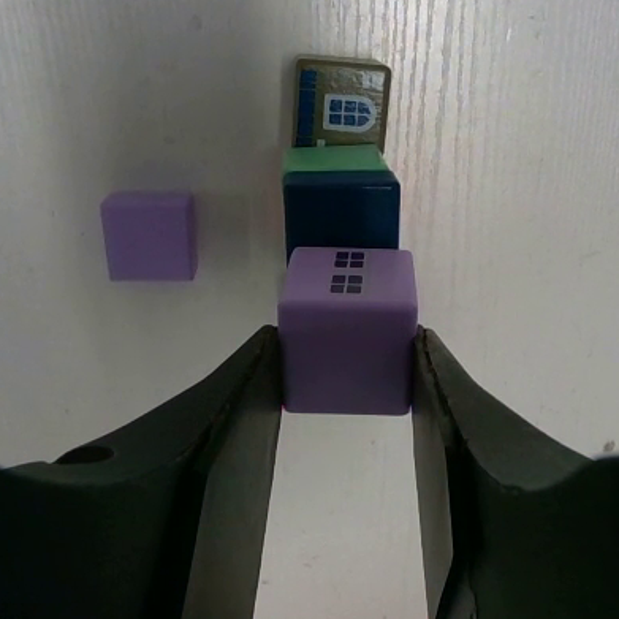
### If the loose purple cube seen at (149, 235) is the target, which direction of camera turn would worsen the aim, right or left?
A) left
B) right
B)

### Explaining to a person looking back at the camera: is the loose purple cube seen at (149, 235) on their right or left relative to the dark blue cube seen at (339, 214)?
A) left
B) right
B)

